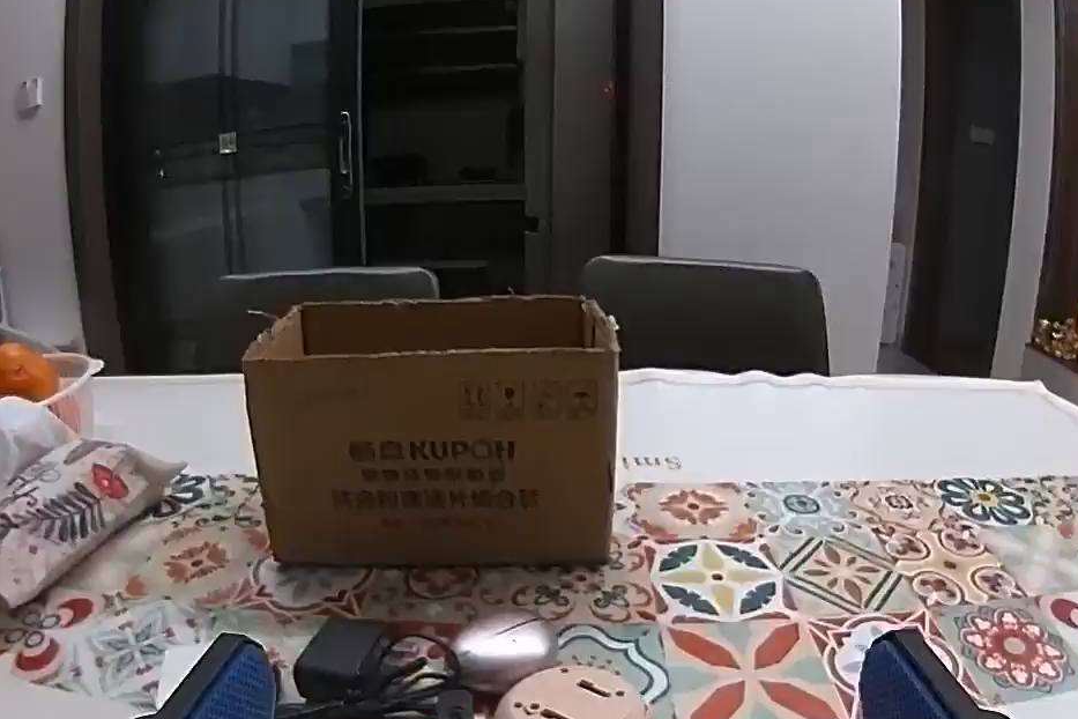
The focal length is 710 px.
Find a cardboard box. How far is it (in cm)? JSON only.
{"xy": [415, 432], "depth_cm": 42.0}
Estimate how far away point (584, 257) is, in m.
1.84
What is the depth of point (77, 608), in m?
0.39
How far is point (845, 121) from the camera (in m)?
1.48
